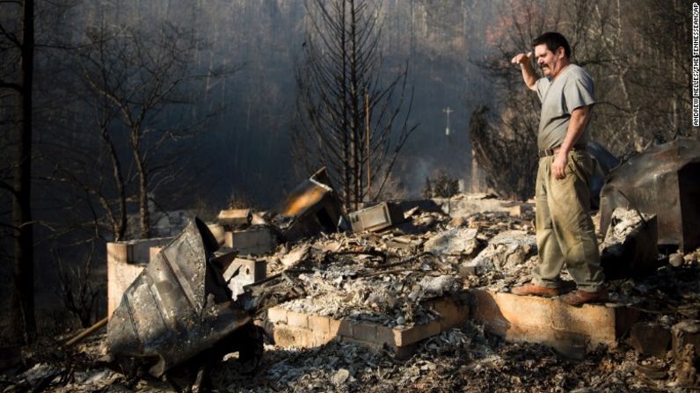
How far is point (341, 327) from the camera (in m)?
4.051
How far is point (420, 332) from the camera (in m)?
3.816
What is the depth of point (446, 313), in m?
4.180
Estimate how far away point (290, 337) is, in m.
4.375
